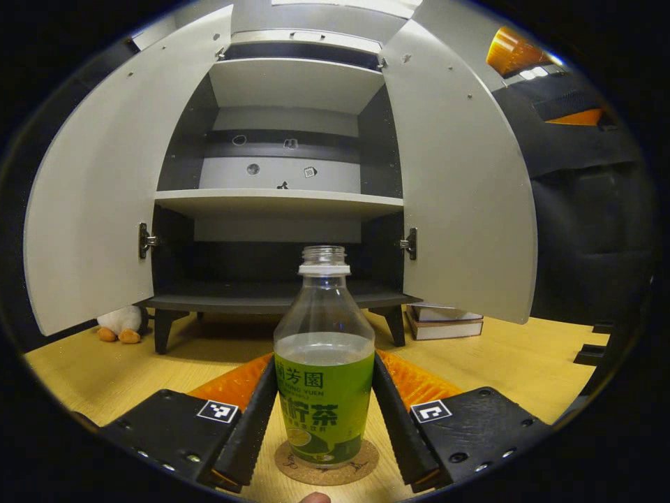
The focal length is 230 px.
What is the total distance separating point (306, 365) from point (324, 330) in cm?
2.3

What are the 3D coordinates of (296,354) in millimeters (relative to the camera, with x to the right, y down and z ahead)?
(-19, 61, 104)

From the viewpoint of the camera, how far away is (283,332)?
0.379 ft

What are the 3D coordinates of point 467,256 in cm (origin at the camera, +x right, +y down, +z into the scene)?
(18.2, 0.7, 26.7)

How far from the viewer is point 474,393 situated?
0.066 metres

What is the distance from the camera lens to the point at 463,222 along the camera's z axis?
27.5 centimetres

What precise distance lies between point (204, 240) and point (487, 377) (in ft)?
2.489

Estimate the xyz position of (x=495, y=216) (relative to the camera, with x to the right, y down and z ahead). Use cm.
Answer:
(19.7, -4.9, 22.0)

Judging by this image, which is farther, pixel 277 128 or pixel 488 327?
pixel 277 128

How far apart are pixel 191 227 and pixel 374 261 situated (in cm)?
49.2

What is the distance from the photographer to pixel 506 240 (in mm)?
205

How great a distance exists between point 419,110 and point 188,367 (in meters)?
0.716

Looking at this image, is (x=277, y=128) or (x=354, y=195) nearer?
(x=354, y=195)

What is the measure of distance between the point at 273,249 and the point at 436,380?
0.550 m

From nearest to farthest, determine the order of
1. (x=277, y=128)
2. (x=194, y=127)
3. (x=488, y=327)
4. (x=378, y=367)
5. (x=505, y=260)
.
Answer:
1. (x=378, y=367)
2. (x=505, y=260)
3. (x=194, y=127)
4. (x=488, y=327)
5. (x=277, y=128)

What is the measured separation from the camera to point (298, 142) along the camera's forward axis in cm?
60.5

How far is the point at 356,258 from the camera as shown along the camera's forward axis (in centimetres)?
65.2

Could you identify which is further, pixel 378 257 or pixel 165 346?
pixel 378 257

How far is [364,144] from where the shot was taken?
1.988 ft

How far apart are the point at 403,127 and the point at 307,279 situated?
17.47 inches

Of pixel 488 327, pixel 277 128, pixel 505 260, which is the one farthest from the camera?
pixel 277 128

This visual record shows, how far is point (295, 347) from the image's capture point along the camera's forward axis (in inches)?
4.20

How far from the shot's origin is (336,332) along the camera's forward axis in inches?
4.34
